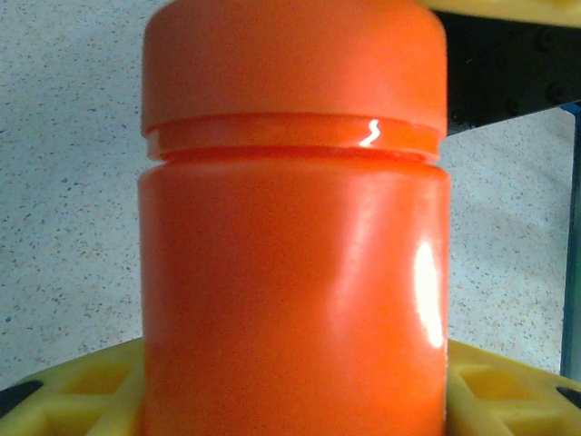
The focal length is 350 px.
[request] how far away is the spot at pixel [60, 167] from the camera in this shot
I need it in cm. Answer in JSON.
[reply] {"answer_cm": 28.7}
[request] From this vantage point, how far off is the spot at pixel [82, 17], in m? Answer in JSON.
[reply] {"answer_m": 0.371}
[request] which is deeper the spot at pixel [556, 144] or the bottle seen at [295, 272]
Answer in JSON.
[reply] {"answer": "spot at pixel [556, 144]"}
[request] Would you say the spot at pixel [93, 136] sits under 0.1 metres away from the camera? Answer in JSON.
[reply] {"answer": false}
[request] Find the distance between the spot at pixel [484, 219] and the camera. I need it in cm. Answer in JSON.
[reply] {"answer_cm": 37.6}
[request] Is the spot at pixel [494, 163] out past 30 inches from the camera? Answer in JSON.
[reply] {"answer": false}
